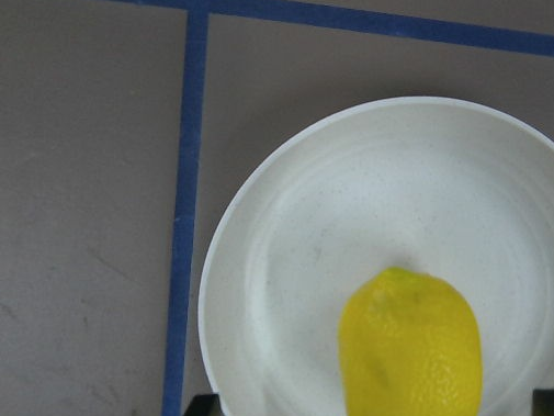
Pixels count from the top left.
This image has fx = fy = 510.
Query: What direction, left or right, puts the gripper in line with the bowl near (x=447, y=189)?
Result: Right
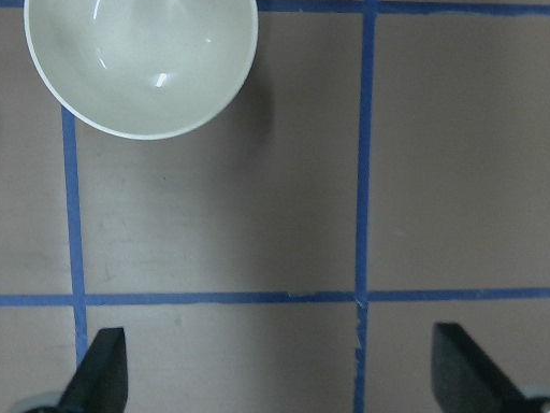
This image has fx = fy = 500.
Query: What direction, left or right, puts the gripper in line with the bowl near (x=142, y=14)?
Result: Left
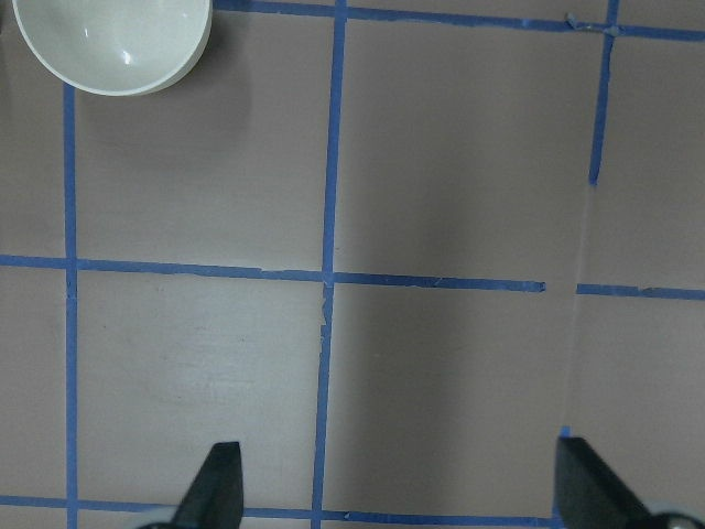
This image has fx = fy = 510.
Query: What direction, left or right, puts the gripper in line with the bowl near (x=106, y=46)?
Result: Left
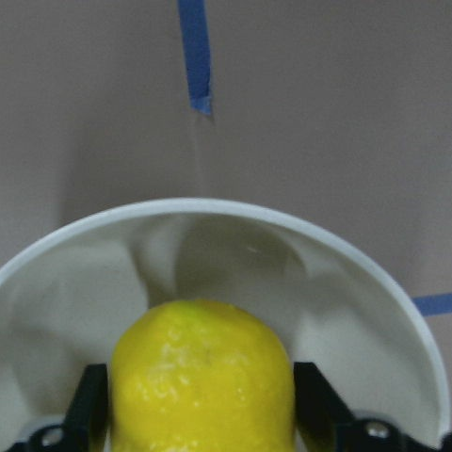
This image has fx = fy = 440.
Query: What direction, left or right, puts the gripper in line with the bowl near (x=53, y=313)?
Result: Left
